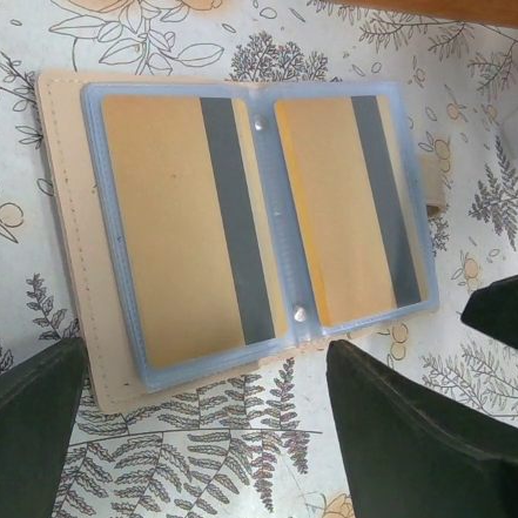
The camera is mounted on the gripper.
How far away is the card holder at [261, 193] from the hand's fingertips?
Approx. 6.2 centimeters.
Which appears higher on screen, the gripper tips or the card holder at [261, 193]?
The card holder at [261, 193].
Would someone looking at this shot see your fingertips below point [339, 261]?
Yes.
